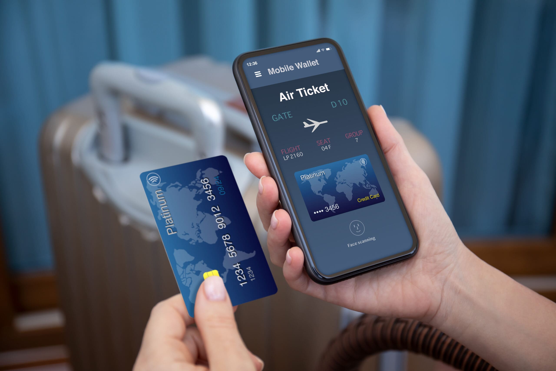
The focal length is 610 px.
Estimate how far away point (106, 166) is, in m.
0.497
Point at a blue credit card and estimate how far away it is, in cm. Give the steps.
Pixel: (207, 230)
Endpoints: (171, 167), (248, 300)
Span in the image = √((248 − 171)² + (300 − 167)²) = 154 px
Physical span ≈ 8.8 cm
Distance = focal length × physical span / span in the image = 610 × 8.8 / 154 = 34.9 cm
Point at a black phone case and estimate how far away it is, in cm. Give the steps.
Pixel: (282, 184)
Endpoints: (258, 51), (362, 273)
Span in the image = √((362 − 258)² + (273 − 51)²) = 245 px
Physical span ≈ 14.5 cm
Distance = focal length × physical span / span in the image = 610 × 14.5 / 245 = 36.1 cm
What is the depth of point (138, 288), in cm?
49.1
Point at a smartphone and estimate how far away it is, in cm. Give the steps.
Pixel: (325, 158)
Endpoints: (278, 47), (371, 268)
Span in the image = √((371 − 278)² + (268 − 47)²) = 240 px
Physical span ≈ 14.7 cm
Distance = focal length × physical span / span in the image = 610 × 14.7 / 240 = 37.4 cm
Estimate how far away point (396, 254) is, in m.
0.370
